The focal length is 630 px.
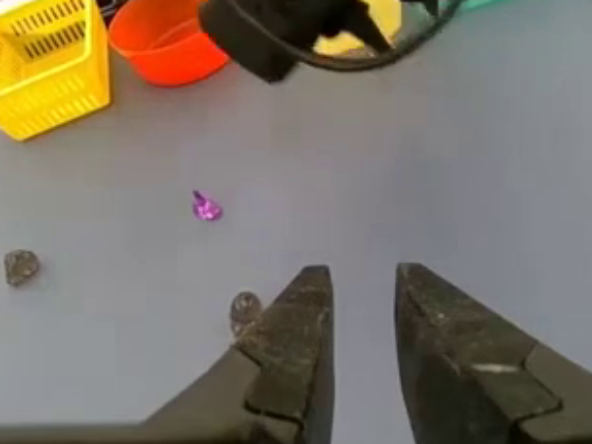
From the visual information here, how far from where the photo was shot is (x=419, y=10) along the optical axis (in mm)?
494

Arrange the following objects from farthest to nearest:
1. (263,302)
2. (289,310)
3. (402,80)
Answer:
(402,80) → (263,302) → (289,310)

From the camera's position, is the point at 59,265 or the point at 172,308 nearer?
the point at 172,308

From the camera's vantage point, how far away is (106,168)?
496 mm

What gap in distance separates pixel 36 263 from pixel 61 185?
0.267ft

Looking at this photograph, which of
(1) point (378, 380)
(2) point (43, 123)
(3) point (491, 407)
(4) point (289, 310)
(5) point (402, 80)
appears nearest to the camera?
(3) point (491, 407)

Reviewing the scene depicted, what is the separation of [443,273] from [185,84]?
0.969ft

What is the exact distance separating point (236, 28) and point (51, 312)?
22.1cm

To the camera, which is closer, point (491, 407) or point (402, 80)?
point (491, 407)

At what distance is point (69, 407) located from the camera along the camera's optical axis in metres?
0.362

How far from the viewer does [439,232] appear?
1.193 feet

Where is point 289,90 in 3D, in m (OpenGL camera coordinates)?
(-0.005, 0.102, -0.489)

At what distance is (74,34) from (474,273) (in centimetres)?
47.5

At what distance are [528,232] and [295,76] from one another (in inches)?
9.12

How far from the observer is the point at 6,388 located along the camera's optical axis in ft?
1.265

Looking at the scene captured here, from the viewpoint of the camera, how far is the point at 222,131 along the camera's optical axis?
481 millimetres

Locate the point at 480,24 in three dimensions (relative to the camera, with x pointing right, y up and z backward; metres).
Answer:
(0.139, 0.150, -0.474)

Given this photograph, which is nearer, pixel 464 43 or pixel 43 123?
pixel 464 43

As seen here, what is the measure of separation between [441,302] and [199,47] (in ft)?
1.499

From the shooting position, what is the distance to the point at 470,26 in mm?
475

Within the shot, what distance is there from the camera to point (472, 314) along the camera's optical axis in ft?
0.278

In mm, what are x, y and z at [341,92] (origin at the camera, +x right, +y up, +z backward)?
(34, 96, -470)

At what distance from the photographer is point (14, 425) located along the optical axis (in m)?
0.366
